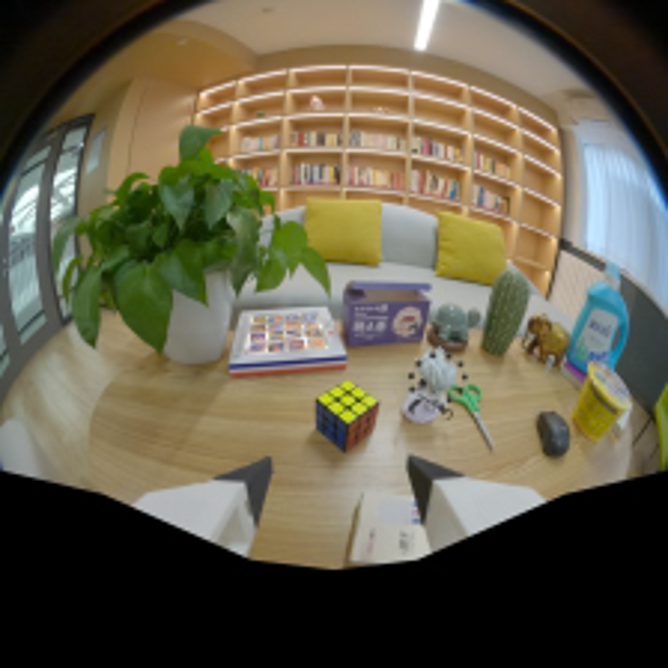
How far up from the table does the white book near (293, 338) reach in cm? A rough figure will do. ~3 cm.
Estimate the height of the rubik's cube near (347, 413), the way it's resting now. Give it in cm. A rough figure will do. ~5 cm.
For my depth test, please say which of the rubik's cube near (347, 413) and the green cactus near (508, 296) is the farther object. The green cactus.
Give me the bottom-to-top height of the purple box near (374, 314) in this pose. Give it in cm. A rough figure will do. ~11 cm.
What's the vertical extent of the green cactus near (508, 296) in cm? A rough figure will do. ~17 cm.
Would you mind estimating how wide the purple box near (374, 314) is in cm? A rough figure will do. ~11 cm.
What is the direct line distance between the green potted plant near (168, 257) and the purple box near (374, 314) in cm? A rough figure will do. ~34 cm.
